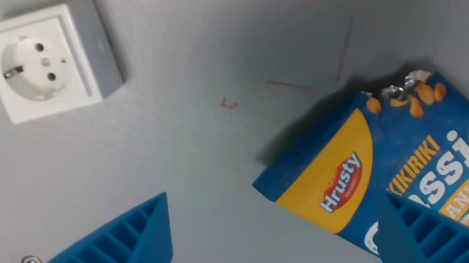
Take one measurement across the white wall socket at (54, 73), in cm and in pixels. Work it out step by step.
True span ≈ 5.9 cm
Edge pixels: (34, 11), (66, 110)
Apparent span = √((66 − 34)² + (110 − 11)²) = 104 px
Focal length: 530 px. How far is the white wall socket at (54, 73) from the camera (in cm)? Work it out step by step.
Depth = focal length × true span ÷ apparent span = 530 × 5.9 ÷ 104 = 30.1 cm
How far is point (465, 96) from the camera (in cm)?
37.3
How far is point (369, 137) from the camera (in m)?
0.353
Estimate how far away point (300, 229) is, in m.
0.418
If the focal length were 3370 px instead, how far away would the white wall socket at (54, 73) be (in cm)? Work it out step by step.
Depth = focal length × true span ÷ apparent span = 3370 × 5.9 ÷ 104 = 191.2 cm
